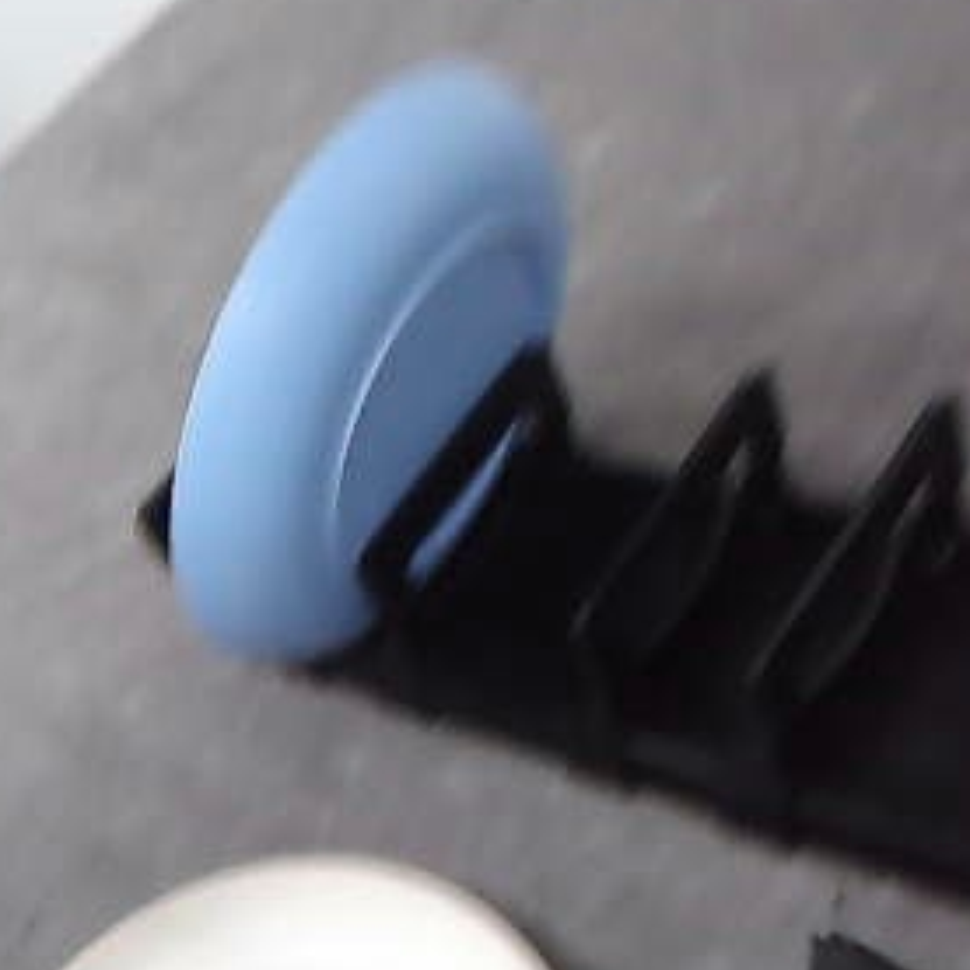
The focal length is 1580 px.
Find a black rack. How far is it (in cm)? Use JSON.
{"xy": [912, 688], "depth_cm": 45.1}
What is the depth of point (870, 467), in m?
0.521
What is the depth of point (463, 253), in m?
0.452
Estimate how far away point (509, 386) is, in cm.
51.3
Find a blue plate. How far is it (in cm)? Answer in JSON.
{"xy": [407, 267], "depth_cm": 43.3}
